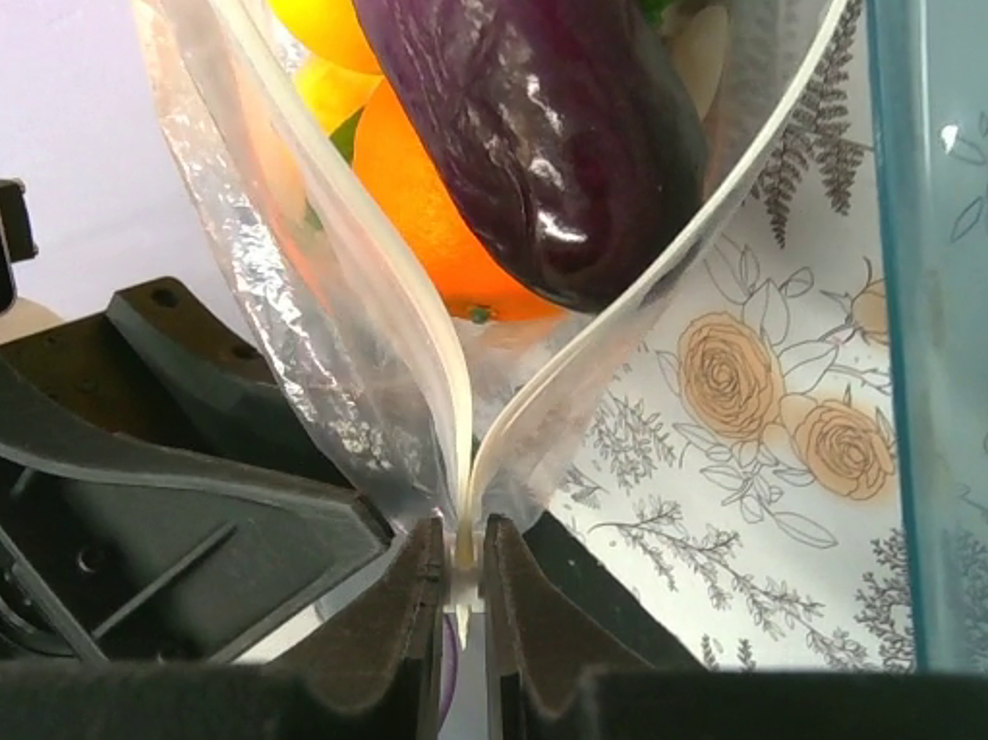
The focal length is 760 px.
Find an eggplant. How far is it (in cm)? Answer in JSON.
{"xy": [536, 82], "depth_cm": 13.1}
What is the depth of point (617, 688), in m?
0.033
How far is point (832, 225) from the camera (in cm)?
17.8
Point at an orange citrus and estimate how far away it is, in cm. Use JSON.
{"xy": [484, 284], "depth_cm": 19.1}
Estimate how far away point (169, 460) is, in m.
0.167
